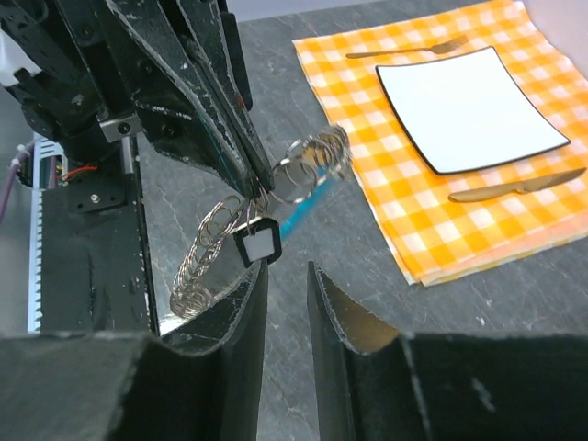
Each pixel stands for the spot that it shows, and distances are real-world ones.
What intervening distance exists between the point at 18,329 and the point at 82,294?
0.232 ft

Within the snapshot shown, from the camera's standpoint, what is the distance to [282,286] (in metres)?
0.418

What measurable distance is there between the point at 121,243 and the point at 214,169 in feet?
1.095

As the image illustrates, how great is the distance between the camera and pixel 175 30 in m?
0.144

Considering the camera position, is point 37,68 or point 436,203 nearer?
point 37,68

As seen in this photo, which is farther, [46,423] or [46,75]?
[46,75]

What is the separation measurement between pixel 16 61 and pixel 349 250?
1.298 ft

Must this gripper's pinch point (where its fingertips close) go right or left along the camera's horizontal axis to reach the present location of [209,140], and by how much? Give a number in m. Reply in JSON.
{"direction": "left", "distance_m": 0.032}

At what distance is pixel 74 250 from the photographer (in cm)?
42.8

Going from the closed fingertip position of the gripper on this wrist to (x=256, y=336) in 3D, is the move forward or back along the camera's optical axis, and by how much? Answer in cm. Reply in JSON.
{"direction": "back", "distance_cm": 3.2}

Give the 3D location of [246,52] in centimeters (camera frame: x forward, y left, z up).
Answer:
(60.7, 7.8, 28.6)

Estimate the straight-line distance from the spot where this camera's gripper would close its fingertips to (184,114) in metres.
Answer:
0.081

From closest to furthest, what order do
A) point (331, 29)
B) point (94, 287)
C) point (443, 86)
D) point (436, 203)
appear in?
point (94, 287)
point (436, 203)
point (443, 86)
point (331, 29)

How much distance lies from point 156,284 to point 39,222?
0.580 ft

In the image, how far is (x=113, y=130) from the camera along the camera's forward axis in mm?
179

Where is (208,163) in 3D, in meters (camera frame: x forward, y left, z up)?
(0.158, 0.037, 0.026)

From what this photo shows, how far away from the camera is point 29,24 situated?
23.6 cm

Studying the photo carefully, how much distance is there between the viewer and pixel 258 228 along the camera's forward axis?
0.144 m

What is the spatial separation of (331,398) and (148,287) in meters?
0.376

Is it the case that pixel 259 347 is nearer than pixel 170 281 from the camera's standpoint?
Yes

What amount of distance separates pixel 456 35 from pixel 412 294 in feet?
1.631

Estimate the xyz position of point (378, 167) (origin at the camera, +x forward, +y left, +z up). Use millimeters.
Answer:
(493, -117, 74)

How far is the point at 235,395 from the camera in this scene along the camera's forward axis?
0.077 m

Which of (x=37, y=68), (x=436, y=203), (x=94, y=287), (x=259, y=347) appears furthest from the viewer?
(x=436, y=203)

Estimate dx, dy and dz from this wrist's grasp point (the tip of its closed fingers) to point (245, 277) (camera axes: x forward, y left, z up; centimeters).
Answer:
(-2.3, 1.4, 0.1)

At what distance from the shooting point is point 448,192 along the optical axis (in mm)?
480

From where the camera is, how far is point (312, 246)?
44.2 cm
